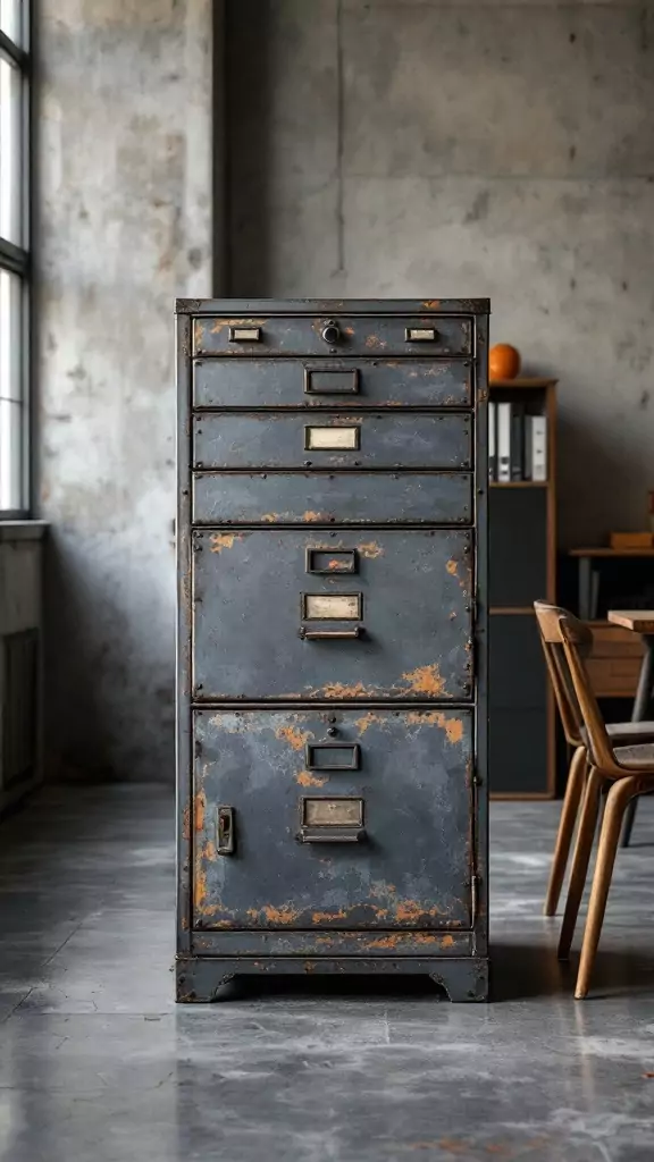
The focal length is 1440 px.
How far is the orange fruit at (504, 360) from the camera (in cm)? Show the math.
Edges: (504, 343), (504, 381)
Physical size: about 16.2 cm
Size in pixels = 381 - 343 = 38 px
Distance from the camera = focal length * physical size / size in pixels = 1440 * 16.2 / 38 = 613.9 cm
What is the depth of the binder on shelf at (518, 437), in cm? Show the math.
Edges: (517, 404), (517, 481)
Physical size: about 32.1 cm
Size in pixels = 481 - 404 = 77 px
Distance from the camera = focal length * physical size / size in pixels = 1440 * 32.1 / 77 = 600.3 cm
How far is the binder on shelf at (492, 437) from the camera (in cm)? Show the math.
Edges: (492, 402), (492, 482)
Physical size: about 33.3 cm
Size in pixels = 482 - 402 = 80 px
Distance from the camera = focal length * physical size / size in pixels = 1440 * 33.3 / 80 = 599.4 cm
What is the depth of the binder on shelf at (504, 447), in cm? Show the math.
Edges: (504, 402), (503, 483)
Physical size: about 33.3 cm
Size in pixels = sqrt((504 - 503)^2 + (483 - 402)^2) = 81 px
Distance from the camera = focal length * physical size / size in pixels = 1440 * 33.3 / 81 = 592.0 cm
